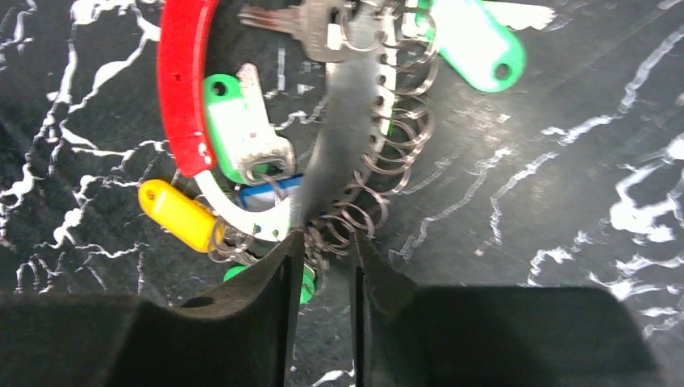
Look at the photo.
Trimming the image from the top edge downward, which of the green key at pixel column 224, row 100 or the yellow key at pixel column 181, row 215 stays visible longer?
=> the yellow key
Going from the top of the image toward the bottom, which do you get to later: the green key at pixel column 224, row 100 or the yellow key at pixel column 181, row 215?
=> the yellow key
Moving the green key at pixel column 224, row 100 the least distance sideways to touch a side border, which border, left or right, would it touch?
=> left
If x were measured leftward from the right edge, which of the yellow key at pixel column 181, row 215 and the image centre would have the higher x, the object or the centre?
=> the object
